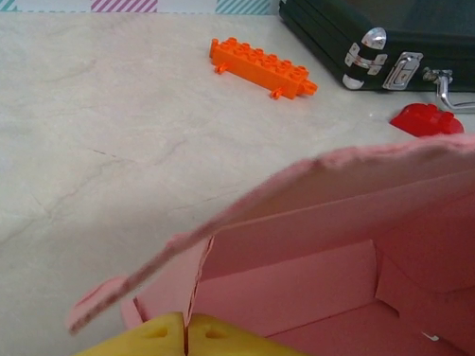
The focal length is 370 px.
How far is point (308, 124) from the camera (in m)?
0.34
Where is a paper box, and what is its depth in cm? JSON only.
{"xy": [353, 259], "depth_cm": 19.8}
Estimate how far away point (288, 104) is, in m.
0.36
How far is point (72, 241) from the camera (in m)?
0.22
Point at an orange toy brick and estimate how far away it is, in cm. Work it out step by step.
Pixel: (286, 80)
Endpoints: (210, 49), (313, 93)
Span in pixels = sqrt((313 - 210)^2 + (93 - 49)^2) = 112 px
Physical span: about 11.5 cm
Distance = focal length * physical span / span in pixels = 370 * 11.5 / 112 = 38.0 cm
